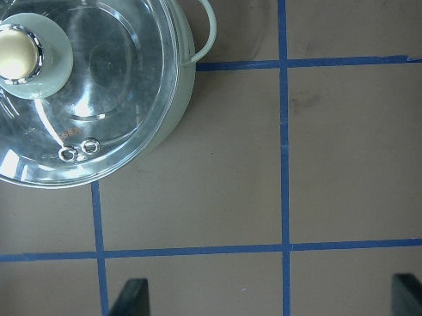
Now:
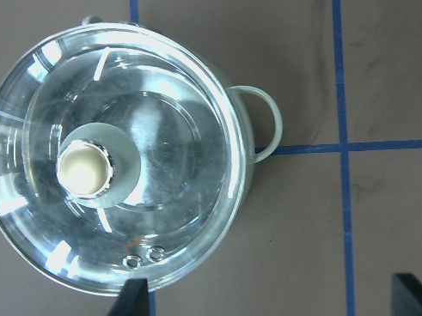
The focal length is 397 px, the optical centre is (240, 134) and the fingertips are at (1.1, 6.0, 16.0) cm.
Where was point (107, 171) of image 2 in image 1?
[36, 58]
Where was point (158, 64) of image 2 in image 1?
out of view
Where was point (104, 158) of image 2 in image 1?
[34, 46]
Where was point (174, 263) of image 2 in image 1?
[111, 158]
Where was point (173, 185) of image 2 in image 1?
[115, 95]
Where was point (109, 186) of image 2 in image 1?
[38, 74]
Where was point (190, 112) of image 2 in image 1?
[128, 19]
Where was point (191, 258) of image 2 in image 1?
[127, 153]
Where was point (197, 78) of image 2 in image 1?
out of view
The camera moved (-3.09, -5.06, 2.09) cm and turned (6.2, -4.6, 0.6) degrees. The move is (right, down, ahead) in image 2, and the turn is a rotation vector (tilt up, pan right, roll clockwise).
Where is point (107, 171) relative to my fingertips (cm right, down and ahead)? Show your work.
In image 1: (36, 58)
Lens distortion: small
Corrected for the turn = (36, 58) rotated by (-6.2, 4.6, -0.6) degrees = (77, 106)
Parallax in y = 106 − 171 = -65 px
Pixels from centre = 106 − 134 = -28 px
Depth = (focal length × move down − pixels from centre × move ahead) / parallax = (397 × (-5.06) − (-28) × 2.09) / (-65) = (-2008.82 − (-58.52)) / (-65) = -1950.3 / (-65) = 30.0 cm
Right of the camera = (x − centre x) × depth / focal length = (107 − 240) × 30.0 / 397 = -10.1 cm
Down from the camera = (y − centre y) × depth / focal length = (171 − 134) × 30.0 / 397 = 2.8 cm
From the fingertips = (right, down, depth) − fingertips = (-10.1, 2.8, 30.0) − (1.1, 6.0, 16.0) = (-11.2, -3.2, 14.0) cm
Between the fingers? no
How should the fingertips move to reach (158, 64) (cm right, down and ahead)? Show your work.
In image 1: out of view, so can't triangulate
Estimated depth ≈ 37.0 cm
Right of the camera = (x − centre x) × depth / focal length = (158 − 240) × 37.0 / 397 = -7.6 cm
Down from the camera = (y − centre y) × depth / focal length = (64 − 134) × 37.0 / 397 = -6.5 cm
From the fingertips = (right, down, depth) − fingertips = (-7.6, -6.5, 37.0) − (1.1, 6.0, 16.0) = (-8.7, -12.5, 21.0) cm
Between the fingers? no
